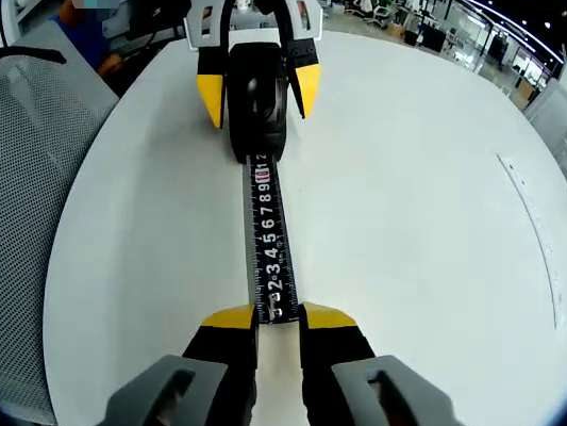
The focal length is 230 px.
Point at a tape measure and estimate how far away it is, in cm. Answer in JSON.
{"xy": [277, 302], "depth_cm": 11.8}
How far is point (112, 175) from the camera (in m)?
0.184
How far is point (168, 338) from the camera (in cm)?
11.3
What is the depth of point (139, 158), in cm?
19.4
